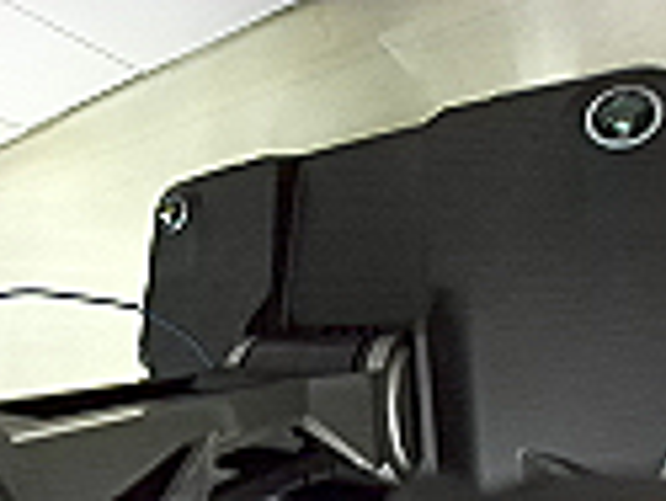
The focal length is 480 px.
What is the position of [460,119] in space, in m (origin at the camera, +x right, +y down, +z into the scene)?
(0.127, -0.132, 0.496)

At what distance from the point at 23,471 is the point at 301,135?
0.808 metres

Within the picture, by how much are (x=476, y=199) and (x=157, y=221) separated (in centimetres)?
45.8

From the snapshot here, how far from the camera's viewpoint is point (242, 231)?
2.036ft

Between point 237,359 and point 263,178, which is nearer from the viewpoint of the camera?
point 237,359

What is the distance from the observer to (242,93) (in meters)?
0.995

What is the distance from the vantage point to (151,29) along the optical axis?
881mm

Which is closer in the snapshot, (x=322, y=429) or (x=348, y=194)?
(x=322, y=429)

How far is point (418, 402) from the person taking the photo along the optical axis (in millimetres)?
424

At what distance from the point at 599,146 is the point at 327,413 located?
0.327 m

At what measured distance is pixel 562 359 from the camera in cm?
42.2

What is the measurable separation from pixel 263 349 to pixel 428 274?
175 millimetres

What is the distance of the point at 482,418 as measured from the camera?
0.430 meters

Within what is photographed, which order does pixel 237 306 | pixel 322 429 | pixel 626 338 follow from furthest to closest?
1. pixel 237 306
2. pixel 626 338
3. pixel 322 429

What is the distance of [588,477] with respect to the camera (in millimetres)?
229

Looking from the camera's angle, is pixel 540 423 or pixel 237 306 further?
pixel 237 306

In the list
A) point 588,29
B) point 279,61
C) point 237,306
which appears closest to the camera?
point 237,306

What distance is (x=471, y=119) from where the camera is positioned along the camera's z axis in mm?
492

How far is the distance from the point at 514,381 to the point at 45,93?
1158 millimetres

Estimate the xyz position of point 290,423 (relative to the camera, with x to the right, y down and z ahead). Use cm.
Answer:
(-2.9, 11.8, 32.7)

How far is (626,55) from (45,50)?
3.309ft

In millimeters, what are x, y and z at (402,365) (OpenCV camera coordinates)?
(58, 97, 412)

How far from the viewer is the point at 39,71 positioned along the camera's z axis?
98.3 cm
